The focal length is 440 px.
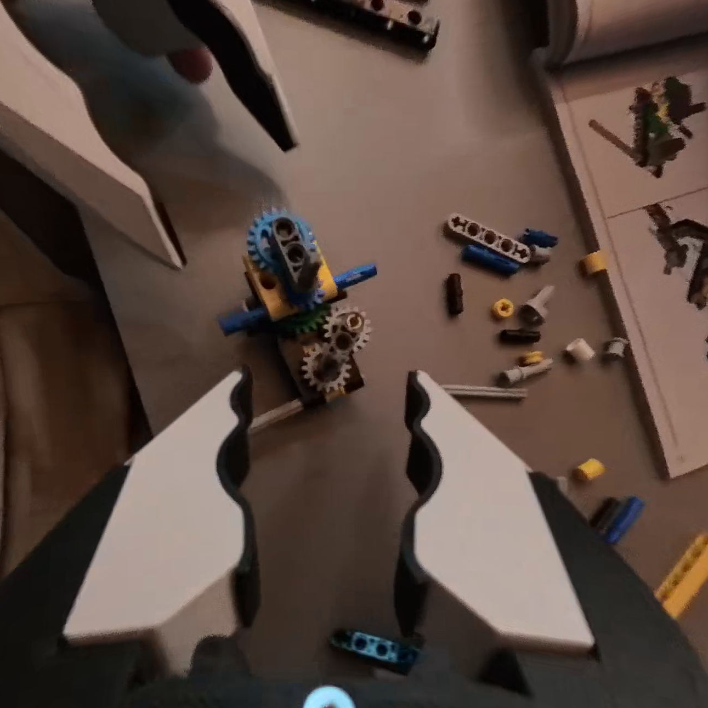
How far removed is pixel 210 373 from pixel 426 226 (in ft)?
0.353

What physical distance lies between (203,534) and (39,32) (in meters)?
0.200

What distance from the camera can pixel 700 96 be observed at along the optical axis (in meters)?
0.230

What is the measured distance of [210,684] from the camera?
0.047m

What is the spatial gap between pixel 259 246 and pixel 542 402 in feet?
0.442

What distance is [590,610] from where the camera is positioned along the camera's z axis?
6.2 centimetres

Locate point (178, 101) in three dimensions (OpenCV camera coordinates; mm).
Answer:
(-68, -94, 181)

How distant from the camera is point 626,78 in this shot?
0.222 meters

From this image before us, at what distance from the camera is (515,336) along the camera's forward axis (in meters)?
0.191

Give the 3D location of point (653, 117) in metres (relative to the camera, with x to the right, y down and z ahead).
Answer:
(0.133, -0.103, 0.223)

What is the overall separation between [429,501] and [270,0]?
20.8 centimetres

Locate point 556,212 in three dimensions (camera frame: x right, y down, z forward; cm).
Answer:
(8.8, -5.9, 21.0)

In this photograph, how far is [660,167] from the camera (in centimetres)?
22.0

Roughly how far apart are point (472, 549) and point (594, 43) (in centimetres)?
21.5

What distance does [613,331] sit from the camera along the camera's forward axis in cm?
20.8

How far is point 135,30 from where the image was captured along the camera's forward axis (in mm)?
164

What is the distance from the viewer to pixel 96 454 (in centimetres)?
15.8
